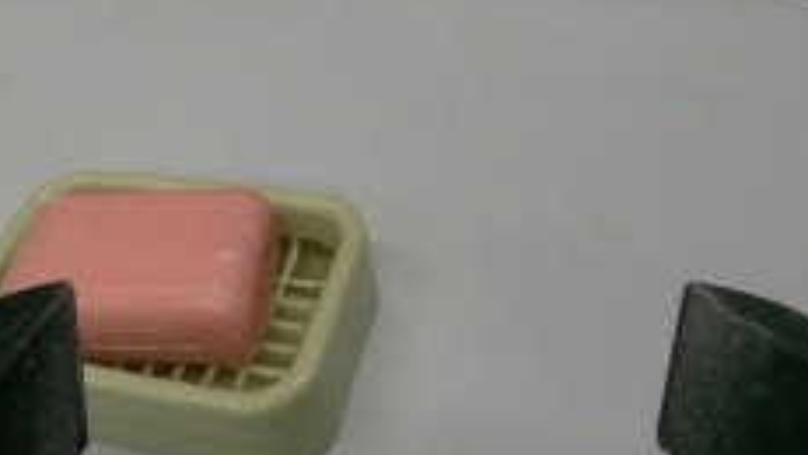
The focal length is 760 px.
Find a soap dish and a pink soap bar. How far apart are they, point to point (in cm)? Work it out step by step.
Soap dish: at (246, 421), depth ~ 19.9 cm
Pink soap bar: at (166, 253), depth ~ 21.8 cm
Gap across the image ~ 5.1 cm
Depth gap = 21.8 - 19.9 = 1.9 cm
Distance = sqrt(gap across the image**2 + depth gap**2) = sqrt(5.1**2 + 1.9**2) = 5.4 cm
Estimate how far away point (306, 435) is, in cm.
21.0
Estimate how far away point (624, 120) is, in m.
0.297
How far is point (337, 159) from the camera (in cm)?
30.5
